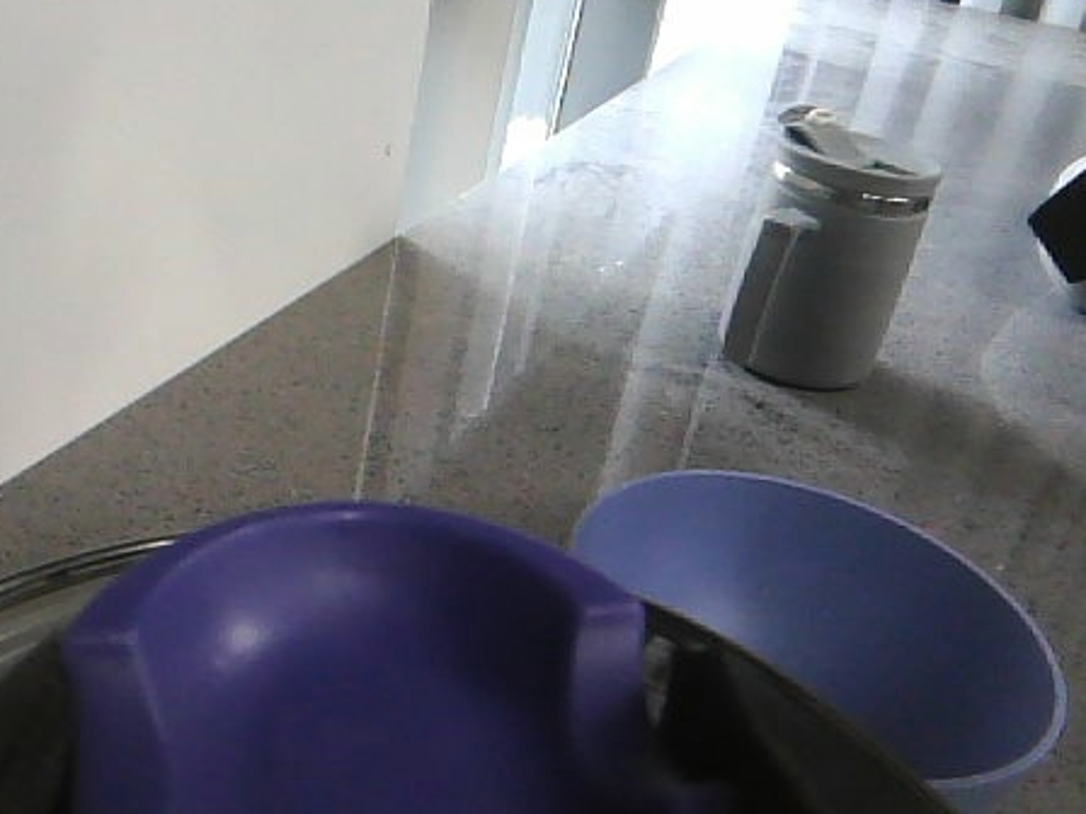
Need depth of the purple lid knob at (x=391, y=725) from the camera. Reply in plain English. The purple lid knob at (x=391, y=725) sits about 0.11 metres away.
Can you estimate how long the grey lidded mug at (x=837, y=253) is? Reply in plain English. 0.15 metres, roughly.
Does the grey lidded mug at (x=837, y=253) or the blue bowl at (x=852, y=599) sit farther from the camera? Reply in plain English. The farther one is the grey lidded mug.
